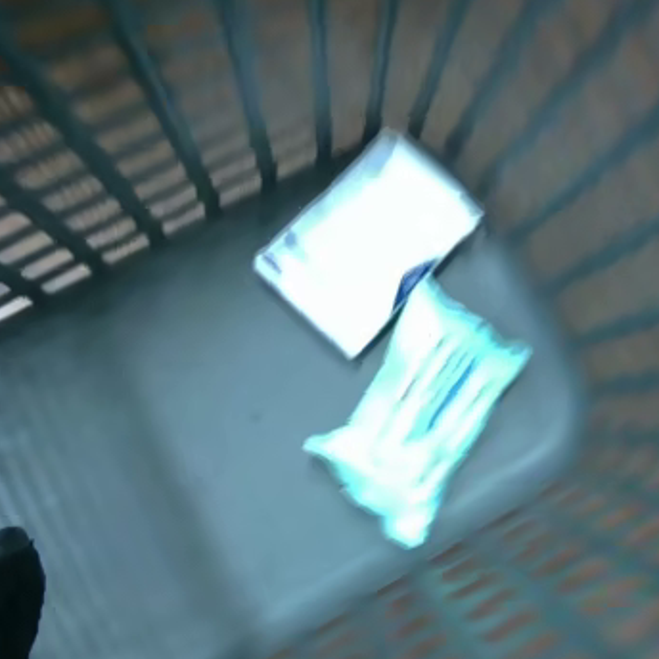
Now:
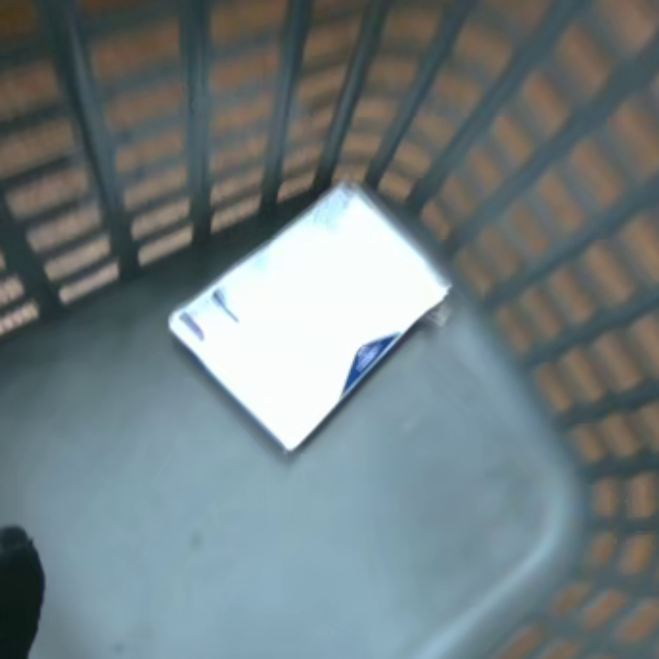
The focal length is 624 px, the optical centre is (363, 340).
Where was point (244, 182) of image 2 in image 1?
[298, 140]
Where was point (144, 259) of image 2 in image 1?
[223, 202]
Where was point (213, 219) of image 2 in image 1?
[278, 169]
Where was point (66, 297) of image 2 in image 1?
[167, 231]
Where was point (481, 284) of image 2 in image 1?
[506, 217]
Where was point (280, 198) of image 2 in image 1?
[334, 149]
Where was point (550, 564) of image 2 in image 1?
[552, 459]
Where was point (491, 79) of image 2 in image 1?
[496, 45]
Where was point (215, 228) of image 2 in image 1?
[280, 176]
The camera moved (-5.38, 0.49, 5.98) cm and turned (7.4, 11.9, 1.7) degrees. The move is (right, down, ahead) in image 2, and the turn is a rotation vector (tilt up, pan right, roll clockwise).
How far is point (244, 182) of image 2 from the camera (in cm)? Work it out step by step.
In image 1: (298, 140)
Lens distortion: small
Without the rotation = (298, 140) rotated by (-7.4, -11.9, -1.7) degrees = (161, 223)
Shift in x = 161 - 244 = -83 px
Pixels from centre = 161 - 363 = -202 px
Depth = (focal length * move right - pixels from centre * move ahead) / shift = (624 * (-5.38) - (-202) * 5.98) / (-83) = (-3357.12 - (-1207.96)) / (-83) = -2149.16 / (-83) = 25.9 cm
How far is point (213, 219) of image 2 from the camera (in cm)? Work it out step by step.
In image 1: (278, 169)
Lens distortion: small
Without the rotation = (278, 169) rotated by (-7.4, -11.9, -1.7) degrees = (140, 251)
Shift in x = 140 - 213 = -73 px
Pixels from centre = 140 - 363 = -223 px
Depth = (focal length * move right - pixels from centre * move ahead) / shift = (624 * (-5.38) - (-223) * 5.98) / (-73) = (-3357.12 - (-1333.54)) / (-73) = -2023.58 / (-73) = 27.7 cm
